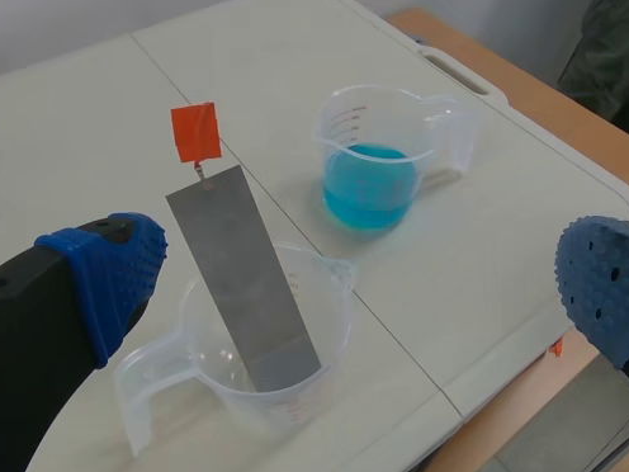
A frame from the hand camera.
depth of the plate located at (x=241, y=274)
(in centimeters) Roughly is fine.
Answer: 29 centimeters
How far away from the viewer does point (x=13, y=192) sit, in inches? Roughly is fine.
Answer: 17 inches
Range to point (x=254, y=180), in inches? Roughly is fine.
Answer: 17 inches
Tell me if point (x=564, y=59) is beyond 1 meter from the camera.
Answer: yep
